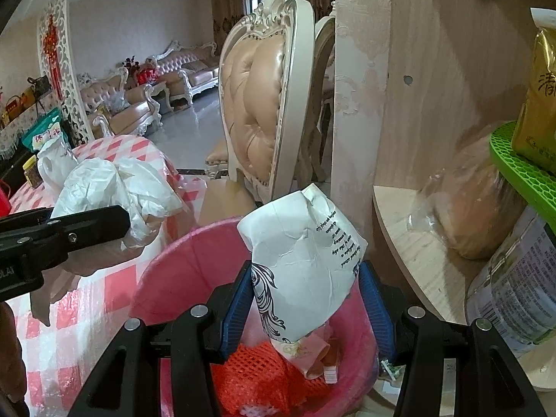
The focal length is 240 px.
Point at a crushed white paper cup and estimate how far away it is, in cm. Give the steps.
Pixel: (305, 262)
Edge pixels: (252, 212), (335, 311)
Span in pixels = sqrt((335 - 252)**2 + (311 - 212)**2) = 129 px
True span ~ 6.0 cm
Distance = focal length * true span / span in pixels = 240 * 6.0 / 129 = 11.2 cm
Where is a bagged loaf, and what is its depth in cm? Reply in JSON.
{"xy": [470, 208], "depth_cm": 17.2}
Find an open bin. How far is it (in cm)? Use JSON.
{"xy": [183, 262], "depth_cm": 24.3}
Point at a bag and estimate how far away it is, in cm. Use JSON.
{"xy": [110, 189], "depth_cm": 9.9}
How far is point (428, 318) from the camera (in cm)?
6.8
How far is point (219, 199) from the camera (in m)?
0.72
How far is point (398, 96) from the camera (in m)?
0.21
